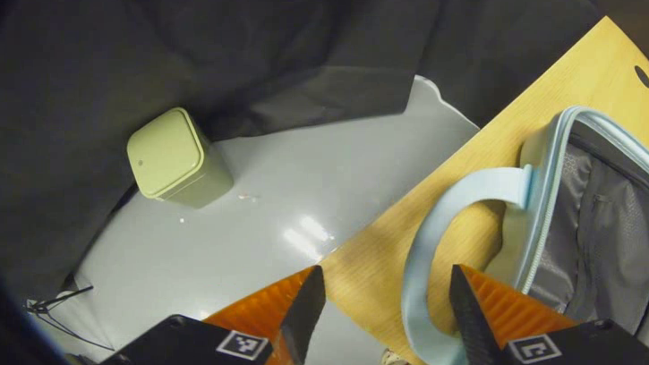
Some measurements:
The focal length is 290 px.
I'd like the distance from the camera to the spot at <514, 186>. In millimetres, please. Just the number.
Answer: 144
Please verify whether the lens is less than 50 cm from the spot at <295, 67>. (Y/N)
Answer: N
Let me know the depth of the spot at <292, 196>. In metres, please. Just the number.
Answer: 0.901
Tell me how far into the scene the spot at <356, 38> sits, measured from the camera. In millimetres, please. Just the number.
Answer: 653
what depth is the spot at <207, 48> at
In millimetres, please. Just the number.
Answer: 423
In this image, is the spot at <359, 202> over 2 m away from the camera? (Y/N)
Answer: N
